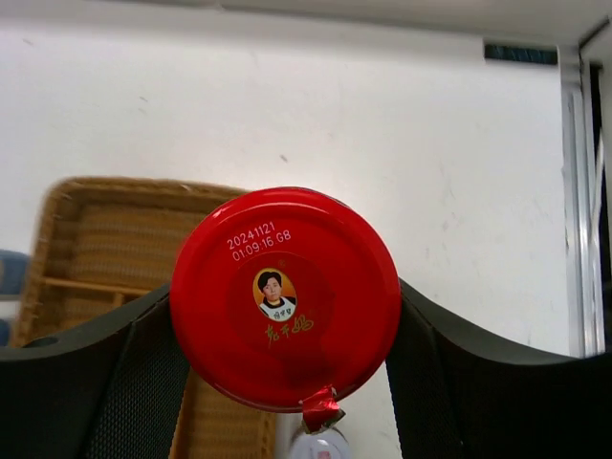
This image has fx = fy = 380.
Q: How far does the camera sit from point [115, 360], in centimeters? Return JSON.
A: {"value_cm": 8.0}
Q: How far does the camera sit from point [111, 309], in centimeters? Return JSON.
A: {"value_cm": 46.3}
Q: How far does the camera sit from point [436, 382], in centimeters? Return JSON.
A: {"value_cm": 8.1}
